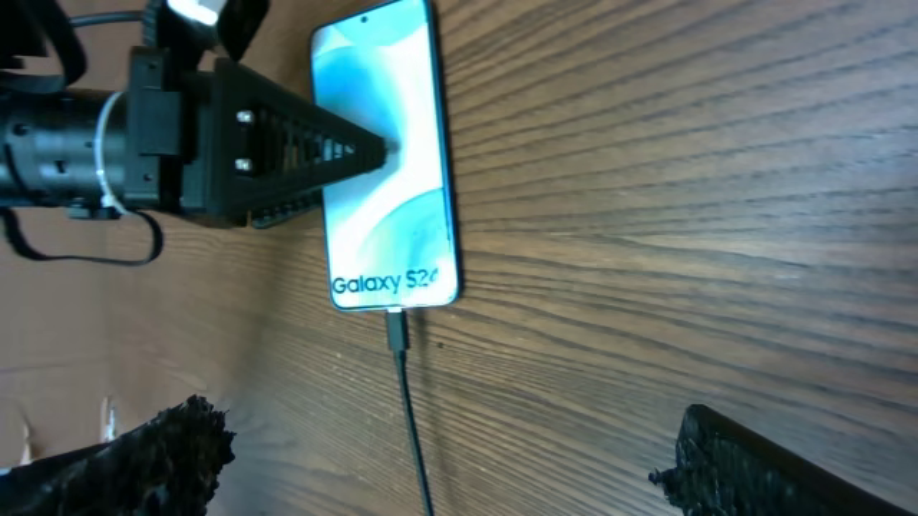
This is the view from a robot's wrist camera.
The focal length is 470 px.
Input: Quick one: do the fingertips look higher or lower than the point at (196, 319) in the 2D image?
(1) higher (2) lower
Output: 2
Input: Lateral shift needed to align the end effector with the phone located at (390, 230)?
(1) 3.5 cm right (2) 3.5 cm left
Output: 2
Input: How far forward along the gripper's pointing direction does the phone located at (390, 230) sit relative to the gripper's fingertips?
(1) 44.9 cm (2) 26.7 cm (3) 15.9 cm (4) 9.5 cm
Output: 3
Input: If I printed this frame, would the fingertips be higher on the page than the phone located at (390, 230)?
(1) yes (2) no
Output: 2
